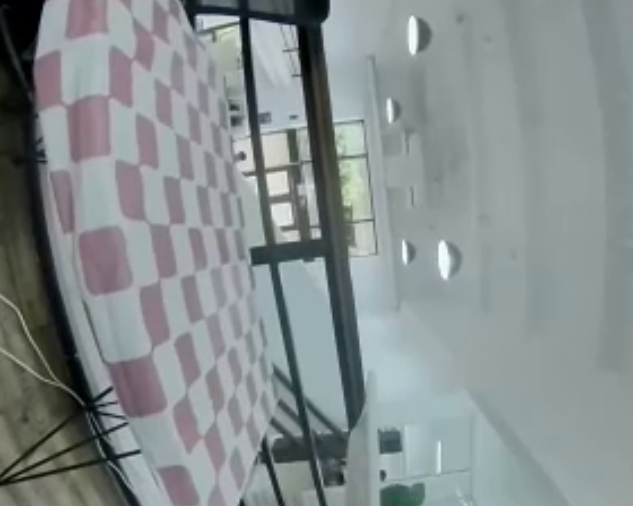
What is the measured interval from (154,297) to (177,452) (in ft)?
0.84

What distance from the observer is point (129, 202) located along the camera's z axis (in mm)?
513

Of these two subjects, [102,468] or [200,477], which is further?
[102,468]

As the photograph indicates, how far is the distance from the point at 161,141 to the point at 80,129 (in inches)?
7.37

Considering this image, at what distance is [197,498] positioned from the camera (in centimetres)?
47.4

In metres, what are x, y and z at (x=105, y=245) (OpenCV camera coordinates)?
(-0.297, -0.024, 0.464)

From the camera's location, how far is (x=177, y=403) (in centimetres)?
51.1

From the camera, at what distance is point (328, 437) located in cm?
283.2

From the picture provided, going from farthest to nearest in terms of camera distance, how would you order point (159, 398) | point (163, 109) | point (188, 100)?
1. point (188, 100)
2. point (163, 109)
3. point (159, 398)

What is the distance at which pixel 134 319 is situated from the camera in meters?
0.47

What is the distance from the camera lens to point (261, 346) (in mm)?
1042

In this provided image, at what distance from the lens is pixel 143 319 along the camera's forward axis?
1.597ft

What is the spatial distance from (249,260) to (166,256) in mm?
498

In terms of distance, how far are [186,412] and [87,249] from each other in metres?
0.30

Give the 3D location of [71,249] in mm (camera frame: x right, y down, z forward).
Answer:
(-358, -23, 466)

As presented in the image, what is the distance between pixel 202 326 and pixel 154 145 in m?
0.35

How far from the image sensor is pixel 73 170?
0.46 metres

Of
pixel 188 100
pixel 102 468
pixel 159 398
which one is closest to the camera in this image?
pixel 159 398

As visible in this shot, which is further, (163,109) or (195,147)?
(195,147)

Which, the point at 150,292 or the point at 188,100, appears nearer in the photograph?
the point at 150,292

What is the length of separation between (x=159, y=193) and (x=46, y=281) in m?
0.97

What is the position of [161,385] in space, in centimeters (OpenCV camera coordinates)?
(-24.6, 19.2, 48.5)

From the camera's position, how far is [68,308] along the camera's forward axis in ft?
3.86
